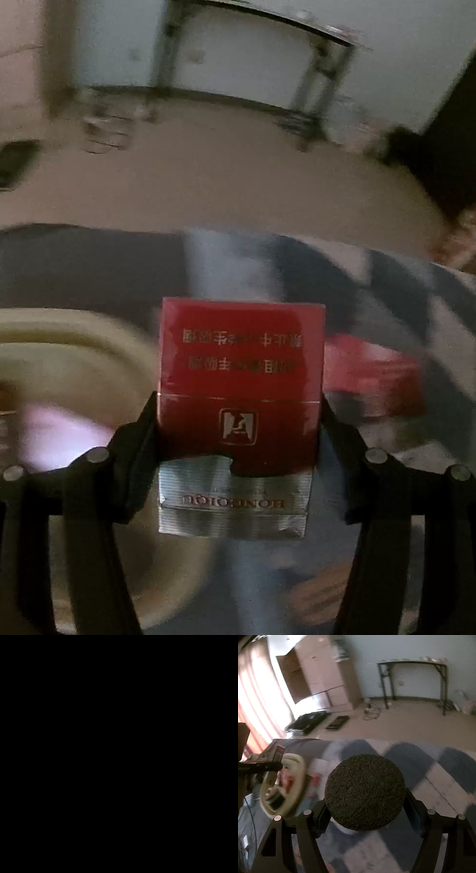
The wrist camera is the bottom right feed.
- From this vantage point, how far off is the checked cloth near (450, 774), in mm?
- 196 mm.
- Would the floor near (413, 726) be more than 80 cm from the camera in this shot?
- Yes.
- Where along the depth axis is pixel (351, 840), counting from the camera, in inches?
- 7.5 in.
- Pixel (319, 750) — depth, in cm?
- 42.8 cm.
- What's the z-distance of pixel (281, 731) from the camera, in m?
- 1.824 m.
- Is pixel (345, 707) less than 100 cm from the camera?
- No.
